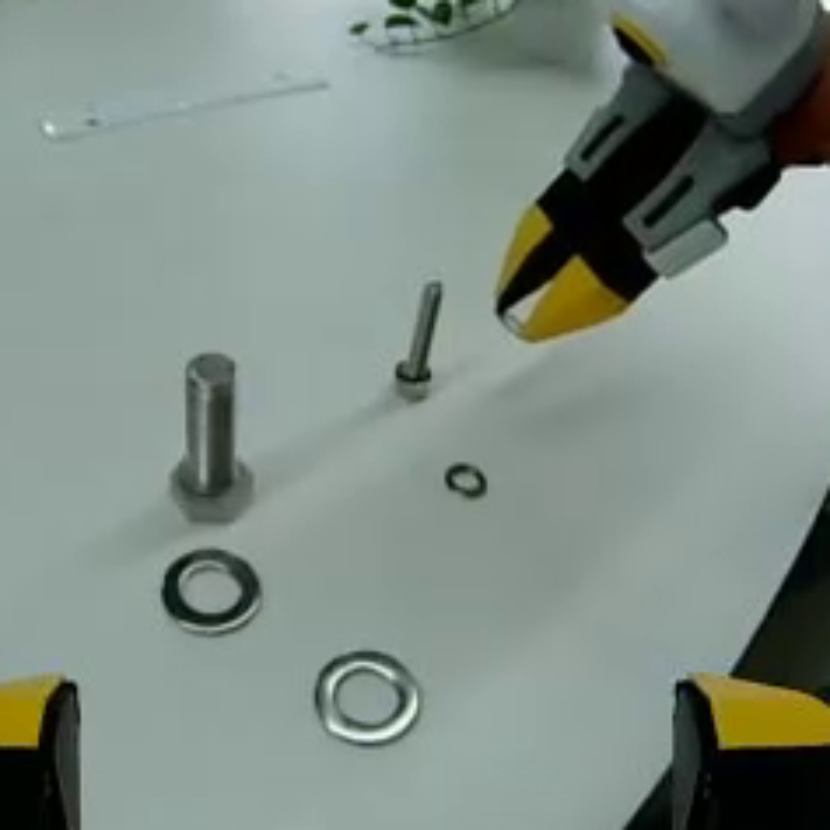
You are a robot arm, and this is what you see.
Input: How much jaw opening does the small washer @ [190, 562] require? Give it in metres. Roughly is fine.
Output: roughly 0.04 m
